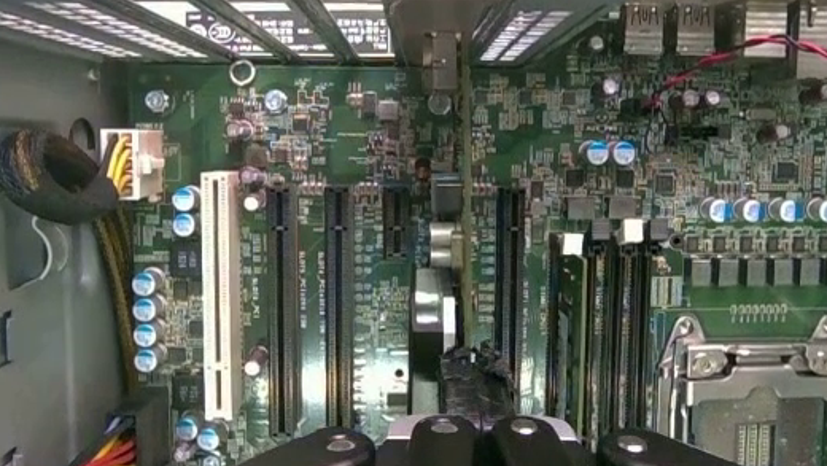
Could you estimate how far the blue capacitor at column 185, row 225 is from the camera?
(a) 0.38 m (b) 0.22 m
b
